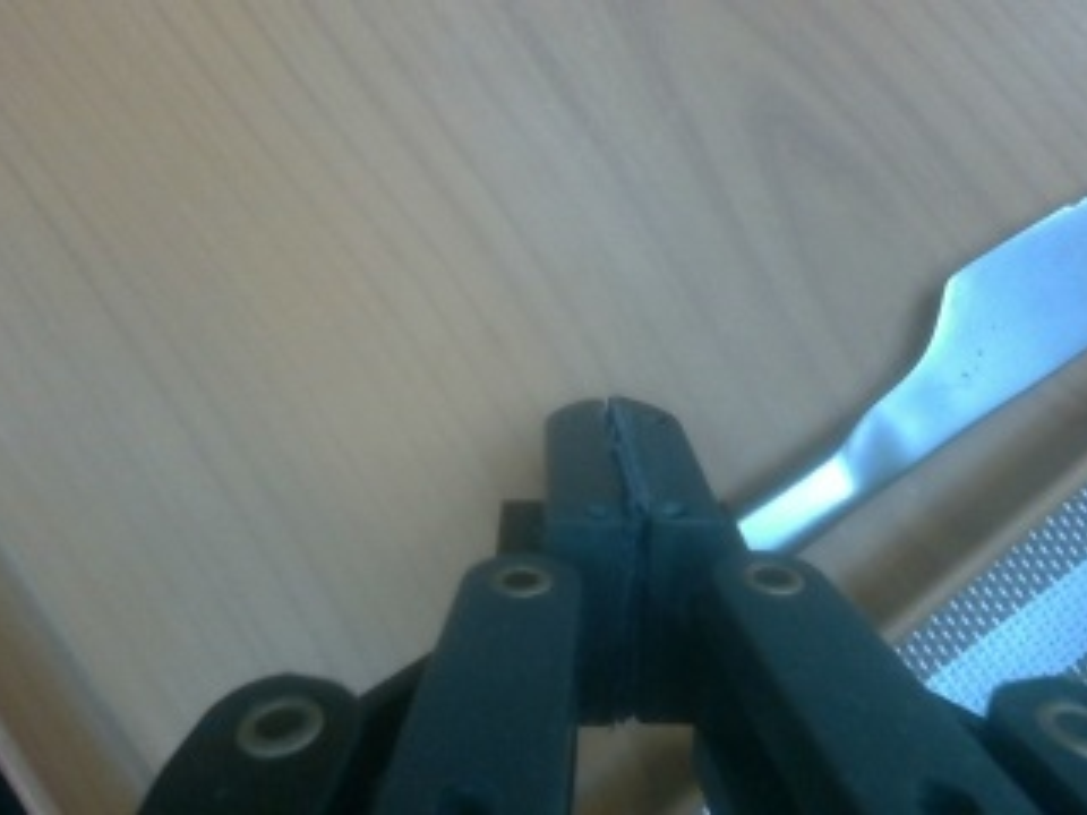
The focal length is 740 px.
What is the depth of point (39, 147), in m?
0.122
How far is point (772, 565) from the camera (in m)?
0.071
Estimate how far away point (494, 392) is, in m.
0.119
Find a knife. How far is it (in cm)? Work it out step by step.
Pixel: (1051, 290)
Edges: (962, 273), (1037, 382)
Apparent size = √((1037 - 962)² + (382 - 273)²) = 132 px
Actual size ≈ 2.2 cm
Distance = focal length · actual size / apparent size = 740 · 2.2 / 132 = 12.3 cm
